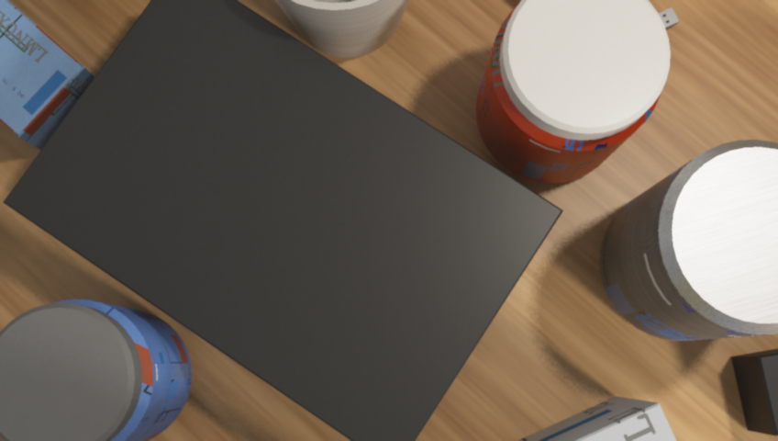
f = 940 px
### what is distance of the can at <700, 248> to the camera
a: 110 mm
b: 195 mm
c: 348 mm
c

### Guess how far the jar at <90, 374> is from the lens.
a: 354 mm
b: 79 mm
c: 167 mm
a

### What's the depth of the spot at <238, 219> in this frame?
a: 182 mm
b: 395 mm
b

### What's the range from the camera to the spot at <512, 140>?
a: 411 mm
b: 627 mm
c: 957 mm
a

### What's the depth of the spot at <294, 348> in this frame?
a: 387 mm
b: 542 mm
a

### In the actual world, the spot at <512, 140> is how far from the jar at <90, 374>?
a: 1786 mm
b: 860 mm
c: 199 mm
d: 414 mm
c

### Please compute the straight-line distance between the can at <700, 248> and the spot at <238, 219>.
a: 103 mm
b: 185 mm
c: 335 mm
b

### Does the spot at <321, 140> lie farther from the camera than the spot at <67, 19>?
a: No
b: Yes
a

